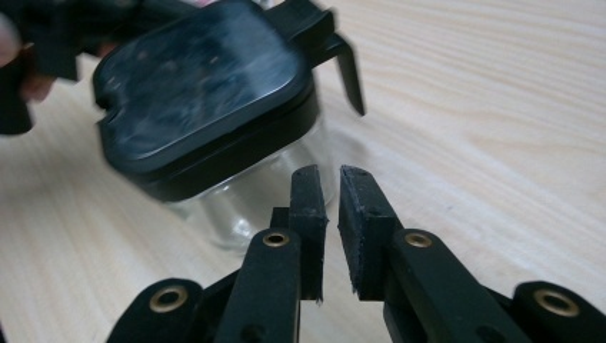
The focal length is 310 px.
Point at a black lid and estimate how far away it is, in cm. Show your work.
Pixel: (205, 93)
Edges: (103, 147), (301, 48)
Span in the image = √((301 − 103)² + (147 − 48)²) = 221 px
Physical span ≈ 7.1 cm
Depth = focal length × physical span / span in the image = 310 × 7.1 / 221 = 10.0 cm
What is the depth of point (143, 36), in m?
0.10
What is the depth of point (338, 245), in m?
0.15
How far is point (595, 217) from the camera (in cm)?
14.1
